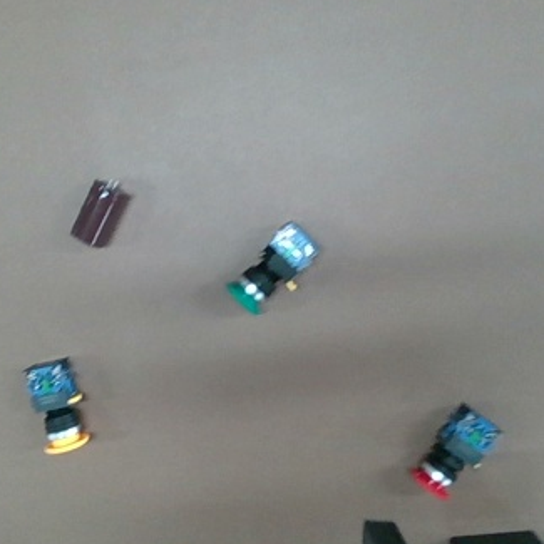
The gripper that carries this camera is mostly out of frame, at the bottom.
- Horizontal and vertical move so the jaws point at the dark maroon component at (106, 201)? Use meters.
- 0.079 meters to the left, 0.095 meters up.
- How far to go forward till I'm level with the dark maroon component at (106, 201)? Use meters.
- About 0.381 meters.
